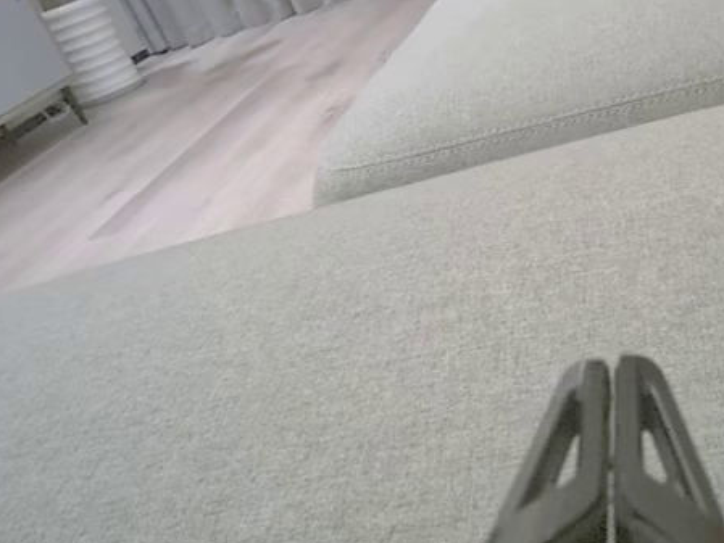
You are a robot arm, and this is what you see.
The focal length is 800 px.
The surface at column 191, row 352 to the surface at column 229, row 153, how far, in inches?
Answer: About 74.5 inches.
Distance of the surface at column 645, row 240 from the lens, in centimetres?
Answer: About 27.9 centimetres.
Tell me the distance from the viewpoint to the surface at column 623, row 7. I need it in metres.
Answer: About 0.651 metres.
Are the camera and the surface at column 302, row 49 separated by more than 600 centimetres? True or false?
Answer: False.
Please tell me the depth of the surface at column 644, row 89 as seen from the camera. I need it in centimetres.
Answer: About 55.7 centimetres.
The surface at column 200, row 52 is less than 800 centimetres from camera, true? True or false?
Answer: True.
